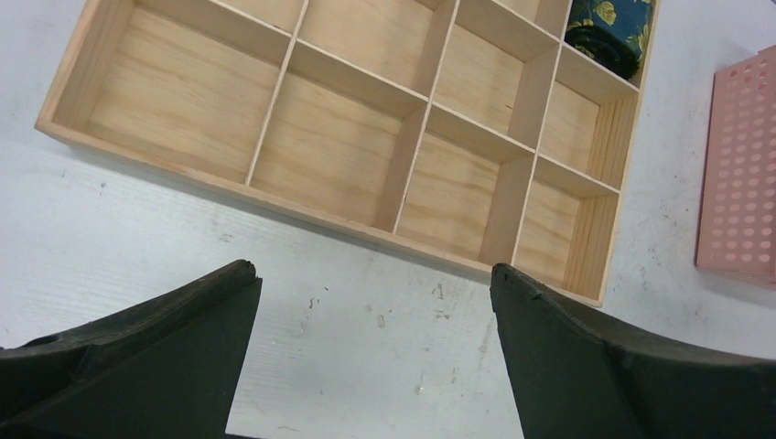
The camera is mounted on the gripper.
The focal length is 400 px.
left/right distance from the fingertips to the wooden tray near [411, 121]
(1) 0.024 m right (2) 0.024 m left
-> (1)
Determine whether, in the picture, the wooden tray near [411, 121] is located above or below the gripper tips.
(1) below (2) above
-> (2)
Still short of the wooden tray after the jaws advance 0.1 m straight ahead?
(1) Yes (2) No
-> (1)
